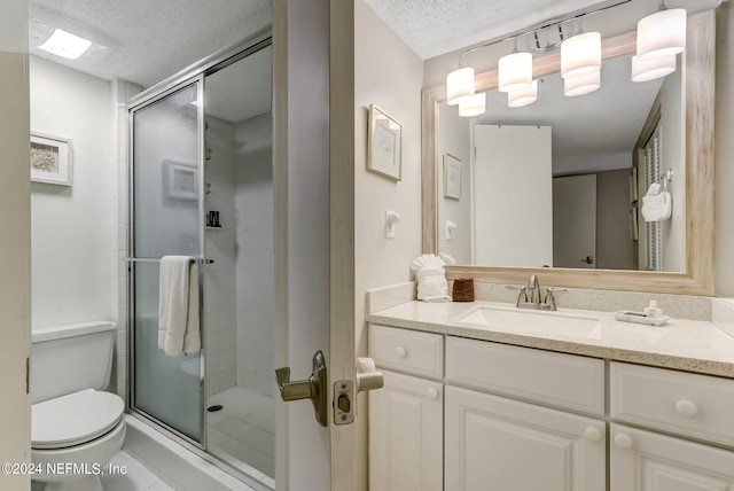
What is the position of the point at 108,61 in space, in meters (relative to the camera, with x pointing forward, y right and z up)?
(1.63, -1.34, 0.95)

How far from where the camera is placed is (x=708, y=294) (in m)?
1.17

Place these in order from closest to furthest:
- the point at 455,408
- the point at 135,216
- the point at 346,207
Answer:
the point at 346,207 < the point at 455,408 < the point at 135,216

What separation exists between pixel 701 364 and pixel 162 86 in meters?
2.50

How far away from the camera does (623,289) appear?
133 centimetres

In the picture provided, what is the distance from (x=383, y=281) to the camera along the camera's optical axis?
148 centimetres

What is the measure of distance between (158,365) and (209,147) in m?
1.36

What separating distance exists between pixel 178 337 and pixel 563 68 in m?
2.27

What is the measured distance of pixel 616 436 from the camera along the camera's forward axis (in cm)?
88

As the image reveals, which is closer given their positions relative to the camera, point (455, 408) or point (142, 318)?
point (455, 408)

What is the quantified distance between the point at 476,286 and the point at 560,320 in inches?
16.4

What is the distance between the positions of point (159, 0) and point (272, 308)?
1826 mm

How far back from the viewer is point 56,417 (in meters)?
1.36

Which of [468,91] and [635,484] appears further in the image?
[468,91]

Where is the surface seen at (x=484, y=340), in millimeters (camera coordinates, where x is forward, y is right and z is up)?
(1087, 405, -326)

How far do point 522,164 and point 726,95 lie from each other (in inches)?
28.4

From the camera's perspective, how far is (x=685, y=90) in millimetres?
1209

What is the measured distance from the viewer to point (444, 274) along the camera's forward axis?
170cm

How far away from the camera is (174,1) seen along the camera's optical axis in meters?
1.33

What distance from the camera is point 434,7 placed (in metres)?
1.40

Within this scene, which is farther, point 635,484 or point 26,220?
point 635,484

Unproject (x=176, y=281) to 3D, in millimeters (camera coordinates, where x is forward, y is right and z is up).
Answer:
(1681, -1016, -192)

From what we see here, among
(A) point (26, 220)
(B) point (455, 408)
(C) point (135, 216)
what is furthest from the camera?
(C) point (135, 216)
